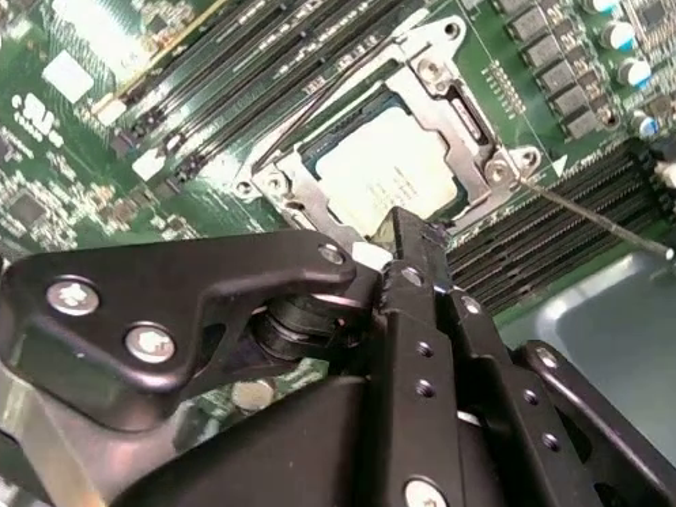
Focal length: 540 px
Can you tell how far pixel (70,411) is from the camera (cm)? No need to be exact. From the viewpoint of this photo, pixel (70,411) is 7 cm away.
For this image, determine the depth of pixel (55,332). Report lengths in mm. Seen from the camera, pixel (55,332) lies at a depth of 66 mm.
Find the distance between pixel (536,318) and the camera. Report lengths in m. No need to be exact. In camera coordinates, pixel (536,318) has a depth of 0.23 m.
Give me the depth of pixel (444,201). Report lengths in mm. Pixel (444,201) sits 203 mm from the camera.
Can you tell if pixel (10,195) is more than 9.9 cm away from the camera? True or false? True.
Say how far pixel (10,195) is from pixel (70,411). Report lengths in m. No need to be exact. The 3D distance between pixel (10,195) and pixel (70,411) comes to 0.18 m.
